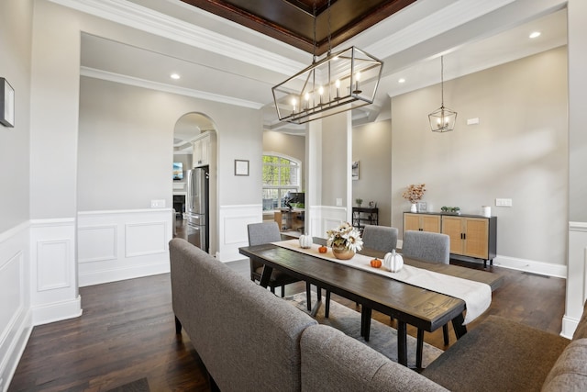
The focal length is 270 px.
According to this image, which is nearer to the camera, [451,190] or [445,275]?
[445,275]

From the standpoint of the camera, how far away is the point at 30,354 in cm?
213

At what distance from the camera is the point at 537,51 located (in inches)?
162

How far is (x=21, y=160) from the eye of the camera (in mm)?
2273

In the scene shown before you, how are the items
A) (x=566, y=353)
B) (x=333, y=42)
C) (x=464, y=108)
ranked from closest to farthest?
(x=566, y=353) < (x=333, y=42) < (x=464, y=108)

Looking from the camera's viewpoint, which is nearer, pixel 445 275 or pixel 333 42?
pixel 445 275

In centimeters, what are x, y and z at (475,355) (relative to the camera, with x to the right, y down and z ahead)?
(84, 74, 125)

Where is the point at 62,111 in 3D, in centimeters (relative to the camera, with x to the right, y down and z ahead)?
(-226, -82, 264)

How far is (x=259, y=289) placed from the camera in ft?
4.02

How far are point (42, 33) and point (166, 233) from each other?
281cm

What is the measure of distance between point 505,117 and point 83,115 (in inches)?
255

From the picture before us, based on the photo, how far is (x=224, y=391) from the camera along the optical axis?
1.44 metres

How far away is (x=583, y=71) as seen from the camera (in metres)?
2.24

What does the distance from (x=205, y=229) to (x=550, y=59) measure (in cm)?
644

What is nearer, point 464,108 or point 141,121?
point 141,121

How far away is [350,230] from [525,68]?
4.45m

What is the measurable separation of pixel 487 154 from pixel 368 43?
297cm

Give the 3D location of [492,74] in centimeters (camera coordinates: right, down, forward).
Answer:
(338, -206, 460)

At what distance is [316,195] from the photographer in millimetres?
5074

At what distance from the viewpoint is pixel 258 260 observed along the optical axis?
2.39m

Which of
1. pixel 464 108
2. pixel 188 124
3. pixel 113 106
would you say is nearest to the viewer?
pixel 113 106

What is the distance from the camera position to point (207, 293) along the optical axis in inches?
61.6

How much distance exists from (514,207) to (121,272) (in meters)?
6.20
